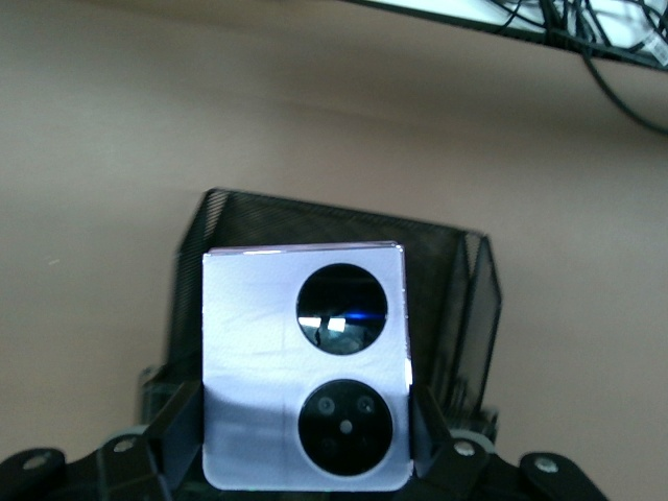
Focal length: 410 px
more distant of the lilac phone seen at (306, 365) / pixel (568, 125)	pixel (568, 125)
the basket seen at (449, 282) z distance from camera (metres)	0.426
pixel (102, 129) vs pixel (272, 300) nearer	pixel (272, 300)
closer to camera (pixel (303, 208) vs pixel (390, 321))	pixel (390, 321)
spatial distance the lilac phone seen at (306, 365) to the basket seen at (449, 282) (metres)	0.314
pixel (571, 311) distance to camera (metres)	0.440
